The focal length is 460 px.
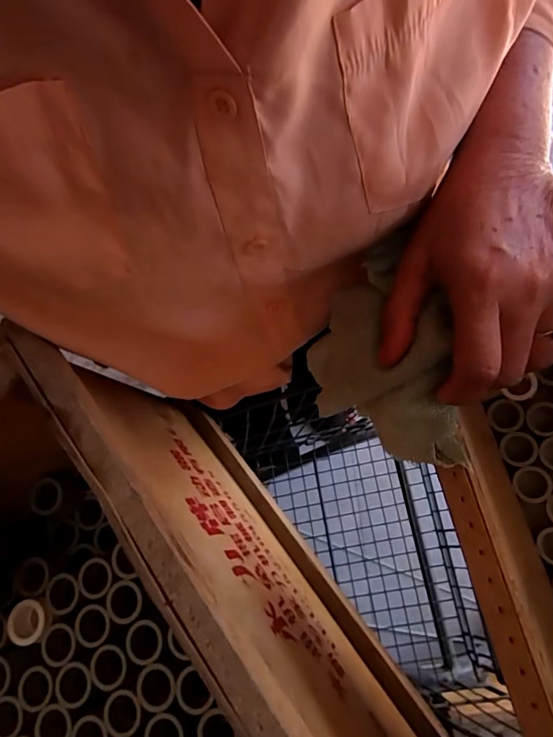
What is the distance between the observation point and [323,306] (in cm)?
30.7

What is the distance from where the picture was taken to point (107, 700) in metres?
0.368

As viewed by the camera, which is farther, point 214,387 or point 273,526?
point 273,526

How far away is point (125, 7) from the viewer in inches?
5.52

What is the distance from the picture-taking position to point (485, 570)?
232 mm

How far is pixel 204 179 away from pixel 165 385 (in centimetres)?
16.7

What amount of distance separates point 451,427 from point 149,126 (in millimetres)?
204

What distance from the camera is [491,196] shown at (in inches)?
8.82

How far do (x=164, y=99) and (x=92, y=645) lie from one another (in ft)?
1.315

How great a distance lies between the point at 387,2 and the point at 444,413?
19.1 centimetres

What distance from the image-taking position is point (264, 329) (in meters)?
0.304

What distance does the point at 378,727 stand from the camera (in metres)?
0.323

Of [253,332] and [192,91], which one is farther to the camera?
[253,332]

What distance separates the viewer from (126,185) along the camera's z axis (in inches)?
7.47

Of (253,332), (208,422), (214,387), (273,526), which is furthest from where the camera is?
(208,422)

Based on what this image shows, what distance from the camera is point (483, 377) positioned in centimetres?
21.1

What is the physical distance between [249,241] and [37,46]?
0.351ft

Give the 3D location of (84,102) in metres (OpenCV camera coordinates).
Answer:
(-0.069, -0.096, 0.166)

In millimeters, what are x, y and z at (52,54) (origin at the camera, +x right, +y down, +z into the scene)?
(-74, -104, 152)

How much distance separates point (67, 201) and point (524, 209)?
0.212 metres

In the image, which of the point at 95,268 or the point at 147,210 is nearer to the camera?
the point at 147,210

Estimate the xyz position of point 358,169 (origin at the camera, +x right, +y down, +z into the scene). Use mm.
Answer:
(39, -94, 212)

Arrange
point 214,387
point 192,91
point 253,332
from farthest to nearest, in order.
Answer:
1. point 214,387
2. point 253,332
3. point 192,91
